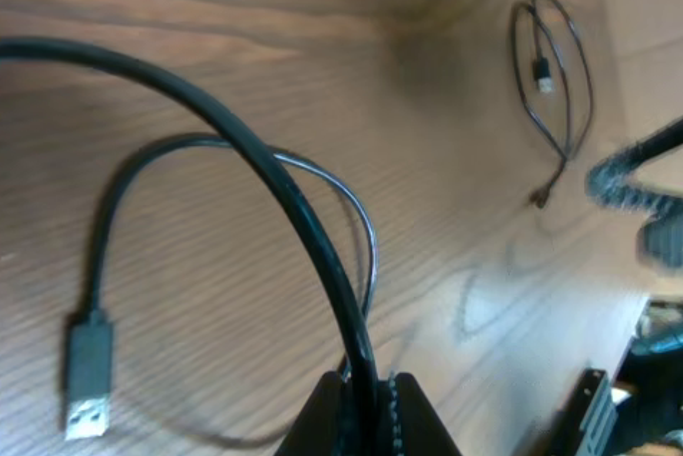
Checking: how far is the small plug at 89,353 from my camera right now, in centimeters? Roughly 16.9cm from the viewpoint.
